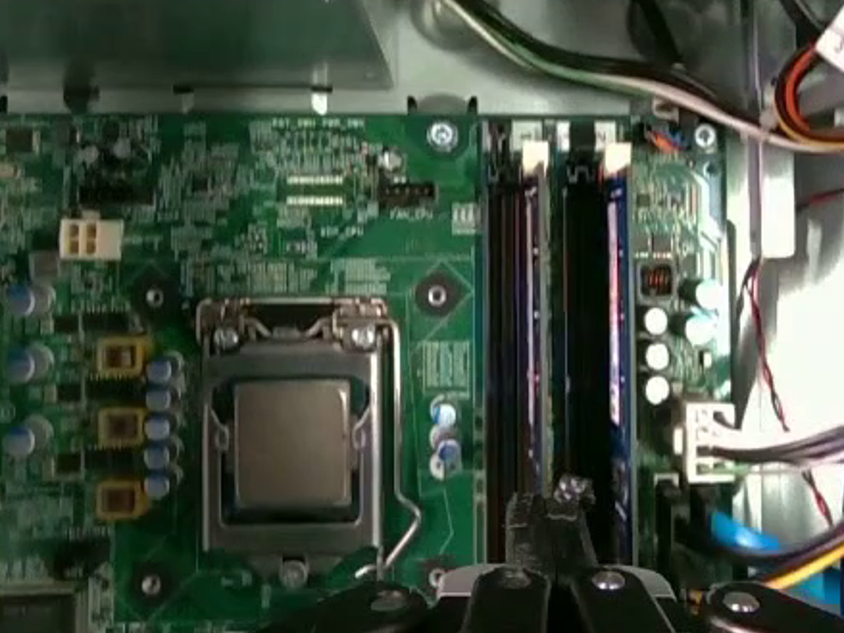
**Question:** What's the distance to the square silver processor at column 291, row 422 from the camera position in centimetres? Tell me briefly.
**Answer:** The camera is 19.7 cm from the square silver processor at column 291, row 422.

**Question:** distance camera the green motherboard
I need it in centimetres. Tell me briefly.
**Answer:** It's about 19.7 cm away.

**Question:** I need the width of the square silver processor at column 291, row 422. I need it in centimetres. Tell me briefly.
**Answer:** Somewhere near 3.0 cm.

